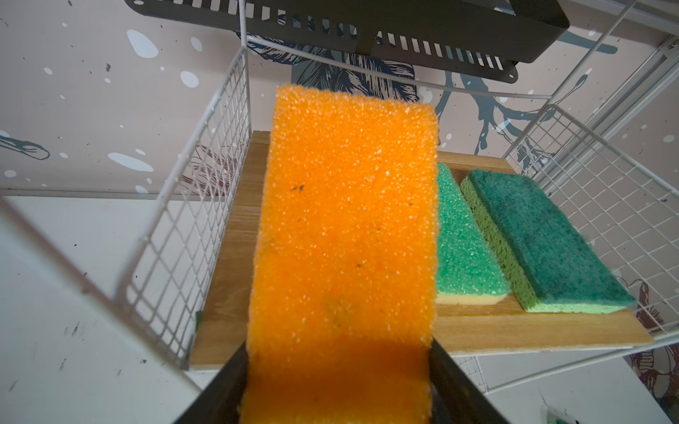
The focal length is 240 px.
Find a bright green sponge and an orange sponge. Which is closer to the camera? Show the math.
Bright green sponge: pixel (557, 276), depth ≈ 15.7 cm
Orange sponge: pixel (343, 311), depth ≈ 8.1 cm
Depths: 8.1 < 15.7
Closer to the camera: orange sponge
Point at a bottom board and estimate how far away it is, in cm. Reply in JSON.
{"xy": [479, 329], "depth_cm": 14.6}
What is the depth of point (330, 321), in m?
0.080
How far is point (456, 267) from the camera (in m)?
0.148
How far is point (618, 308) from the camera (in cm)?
16.2
